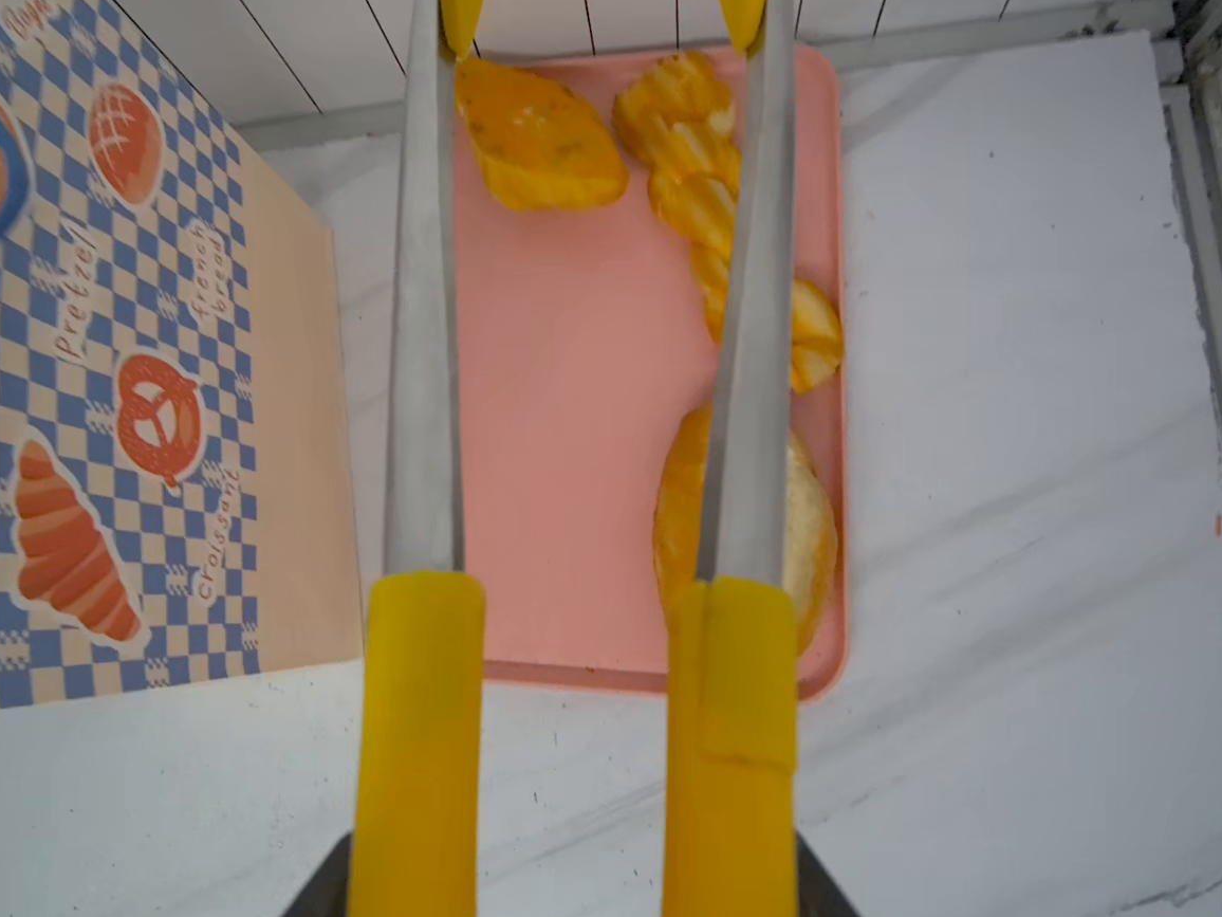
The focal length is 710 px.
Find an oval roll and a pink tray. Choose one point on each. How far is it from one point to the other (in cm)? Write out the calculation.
Oval roll: pixel (538, 141), depth: about 42.1 cm
Pink tray: pixel (571, 377), depth: about 44.5 cm
Offset across the image: about 12.9 cm
Depth offset = 44.5 - 42.1 = 2.4 cm
Total distance = sqrt(offset across the image^2 + depth offset^2) = sqrt(12.9^2 + 2.4^2) = 13.1 cm
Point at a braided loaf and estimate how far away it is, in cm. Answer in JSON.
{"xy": [691, 157], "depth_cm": 43.1}
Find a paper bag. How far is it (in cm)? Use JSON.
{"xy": [24, 377], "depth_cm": 25.4}
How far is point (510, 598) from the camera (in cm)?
42.7
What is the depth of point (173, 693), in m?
0.457
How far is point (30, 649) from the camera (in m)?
0.241
